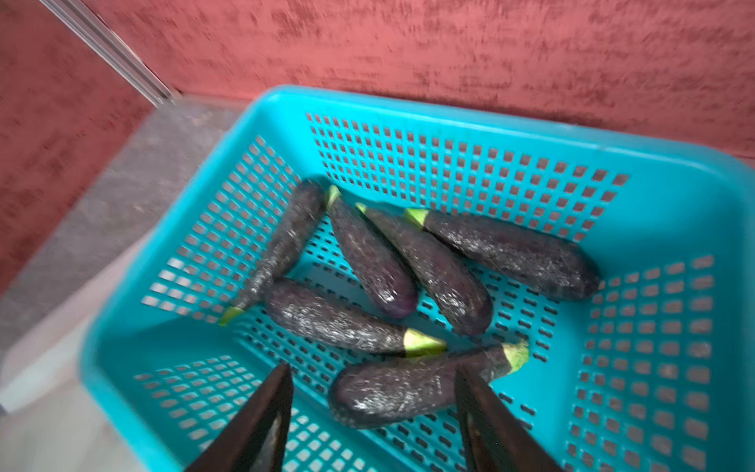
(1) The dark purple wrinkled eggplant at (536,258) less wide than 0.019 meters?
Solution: No
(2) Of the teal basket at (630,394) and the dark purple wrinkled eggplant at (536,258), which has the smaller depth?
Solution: The teal basket
